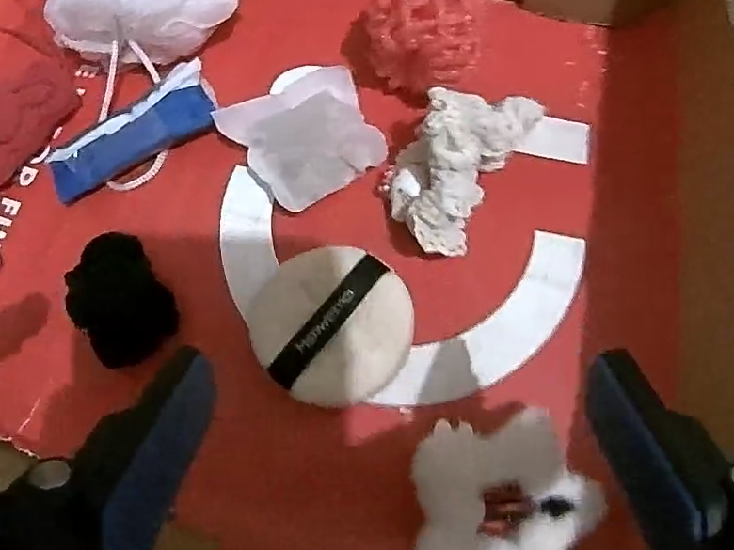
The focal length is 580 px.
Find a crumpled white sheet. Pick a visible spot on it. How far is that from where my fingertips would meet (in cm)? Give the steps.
Where the fingertips would meet: at (401, 362), depth ≈ 12.9 cm
Crumpled white sheet: at (308, 149), depth ≈ 21.7 cm
Ahead = object depth - fingertip depth = 21.7 - 12.9 = 8.8 cm
Right of the fingertips ≈ -3.4 cm
Down from the fingertips ≈ -5.6 cm
Straight-line distance = √(ahead² + right² + down²) = √(8.8² + (-3.4)² + (-5.6)²) = 11.0 cm
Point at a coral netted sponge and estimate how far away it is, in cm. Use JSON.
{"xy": [431, 7], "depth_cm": 19.8}
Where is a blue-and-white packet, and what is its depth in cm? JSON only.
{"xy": [137, 145], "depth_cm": 21.5}
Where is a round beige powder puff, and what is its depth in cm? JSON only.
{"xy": [332, 321], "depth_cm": 18.4}
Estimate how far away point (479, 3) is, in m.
0.21
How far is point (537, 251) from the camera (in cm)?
21.1
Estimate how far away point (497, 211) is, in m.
0.22
